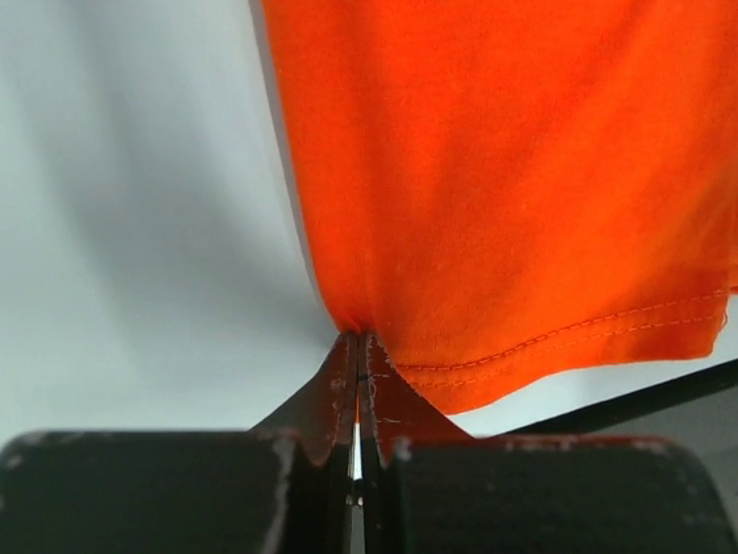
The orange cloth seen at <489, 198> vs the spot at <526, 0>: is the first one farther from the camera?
Yes
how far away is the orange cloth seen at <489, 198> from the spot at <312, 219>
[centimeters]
Around 4.7 centimeters.
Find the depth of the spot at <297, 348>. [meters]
Looks like 0.147 meters.
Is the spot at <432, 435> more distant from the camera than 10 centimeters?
No
